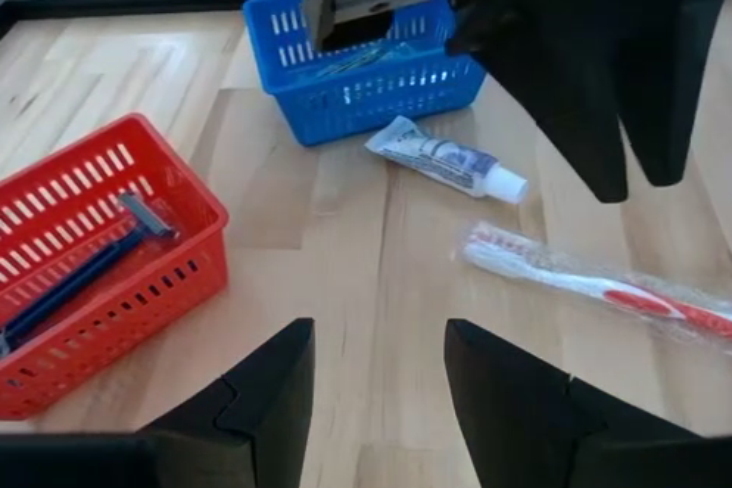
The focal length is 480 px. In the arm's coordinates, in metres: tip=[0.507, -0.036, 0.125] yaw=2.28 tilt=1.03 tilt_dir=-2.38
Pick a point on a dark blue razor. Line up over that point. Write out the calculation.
Dark blue razor: pixel (71, 280)
Where the gripper would land: (391, 484)
Gap right in the picture: about -0.173 m
Gap up in the picture: about 0.107 m
Picture right, in the arm's axes = (cos(yaw), sin(yaw)) = (cos(2.28), sin(2.28)) = (-0.651, 0.759)
Picture up, in the arm's axes = (-sin(yaw), cos(yaw)) = (-0.759, -0.651)
Move = gap right * picture right + gap up * picture up = -0.173 * (-0.651, 0.759) + 0.107 * (-0.759, -0.651) = (0.031, -0.201) m
Goal = tip + move = (0.507, -0.036) + (0.031, -0.201) = (0.538, -0.237) m
Length of the move = sqrt(0.031^2 + (-0.201)^2) = 0.203 m
Lined up before the move (within 0.02 m)? 0.203 >= 0.02, so no
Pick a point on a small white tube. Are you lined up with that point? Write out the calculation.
Small white tube: pixel (445, 158)
Where the gripper would land: (391, 484)
Gap right in the picture: about 0.045 m
Gap up in the picture: about 0.169 m
Picture right, in the arm's axes = (cos(yaw), sin(yaw)) = (cos(2.28), sin(2.28)) = (-0.651, 0.759)
Picture up, in the arm's axes = (-sin(yaw), cos(yaw)) = (-0.759, -0.651)
Move = gap right * picture right + gap up * picture up = 0.045 * (-0.651, 0.759) + 0.169 * (-0.759, -0.651) = (-0.158, -0.076) m
Goal = tip + move = (0.507, -0.036) + (-0.158, -0.076) = (0.349, -0.112) m
Length of the move = sqrt((-0.158)^2 + (-0.076)^2) = 0.175 m
Lined up (within 0.02 m)? 0.175 >= 0.02, so no
